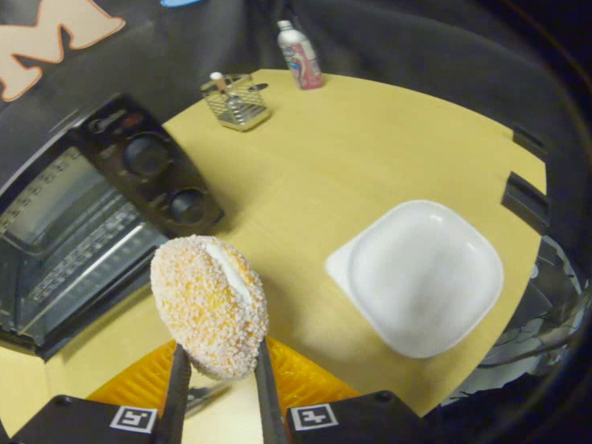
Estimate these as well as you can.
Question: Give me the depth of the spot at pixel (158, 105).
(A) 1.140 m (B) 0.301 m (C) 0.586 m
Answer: C

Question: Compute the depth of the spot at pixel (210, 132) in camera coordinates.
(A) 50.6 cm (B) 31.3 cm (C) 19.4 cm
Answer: A

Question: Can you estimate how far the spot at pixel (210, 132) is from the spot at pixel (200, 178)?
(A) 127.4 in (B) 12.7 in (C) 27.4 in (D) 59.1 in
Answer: B

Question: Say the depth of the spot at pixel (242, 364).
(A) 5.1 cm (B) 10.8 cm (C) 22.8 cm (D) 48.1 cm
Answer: B

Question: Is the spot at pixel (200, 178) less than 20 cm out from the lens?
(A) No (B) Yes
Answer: A

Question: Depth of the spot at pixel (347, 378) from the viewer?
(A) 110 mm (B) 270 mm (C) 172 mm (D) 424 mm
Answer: C

